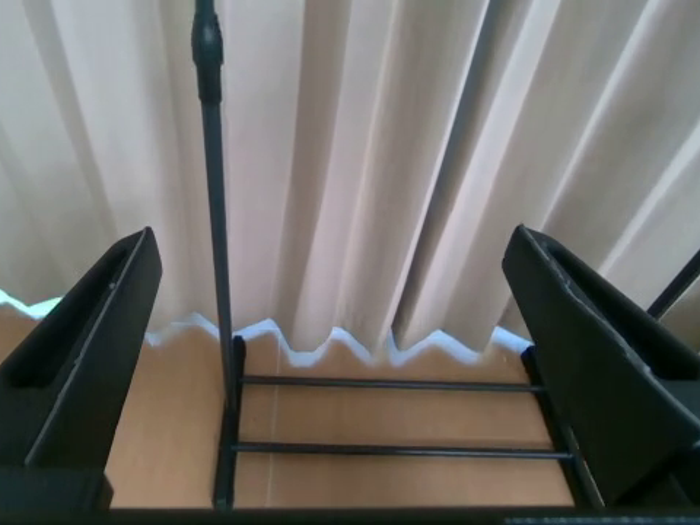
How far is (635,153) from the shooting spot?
91.0 cm

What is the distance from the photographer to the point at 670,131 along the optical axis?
86.0 cm

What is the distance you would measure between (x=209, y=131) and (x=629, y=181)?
2.570ft

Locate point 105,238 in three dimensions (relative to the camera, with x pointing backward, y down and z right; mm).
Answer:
(-1004, -54, -540)

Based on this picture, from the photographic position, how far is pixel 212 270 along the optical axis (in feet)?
3.528

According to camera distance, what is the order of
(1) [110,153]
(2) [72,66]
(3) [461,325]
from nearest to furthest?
(2) [72,66] < (1) [110,153] < (3) [461,325]

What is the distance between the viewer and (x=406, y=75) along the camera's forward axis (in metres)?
0.789

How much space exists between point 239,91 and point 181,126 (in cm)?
15.0

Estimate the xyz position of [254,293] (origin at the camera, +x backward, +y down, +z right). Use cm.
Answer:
(-113.7, 7.5, -23.2)

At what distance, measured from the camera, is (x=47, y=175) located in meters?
0.881

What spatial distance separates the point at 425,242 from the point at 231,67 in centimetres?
49.7

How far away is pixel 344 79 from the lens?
0.733m

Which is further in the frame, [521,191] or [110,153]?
[521,191]

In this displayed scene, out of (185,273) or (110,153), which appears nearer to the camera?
(110,153)

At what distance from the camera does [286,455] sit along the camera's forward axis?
103.4 cm

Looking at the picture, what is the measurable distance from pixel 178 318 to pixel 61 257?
1.058 ft

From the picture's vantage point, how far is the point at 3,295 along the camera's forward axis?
1139 millimetres

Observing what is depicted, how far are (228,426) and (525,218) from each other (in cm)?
75.9

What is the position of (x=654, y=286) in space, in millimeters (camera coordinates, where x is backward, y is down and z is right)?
(-1176, 56, 699)

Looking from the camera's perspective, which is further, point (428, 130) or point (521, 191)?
point (521, 191)

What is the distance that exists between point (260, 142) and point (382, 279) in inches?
16.08

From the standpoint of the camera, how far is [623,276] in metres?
1.201

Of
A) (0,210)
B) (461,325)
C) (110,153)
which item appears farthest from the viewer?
(461,325)
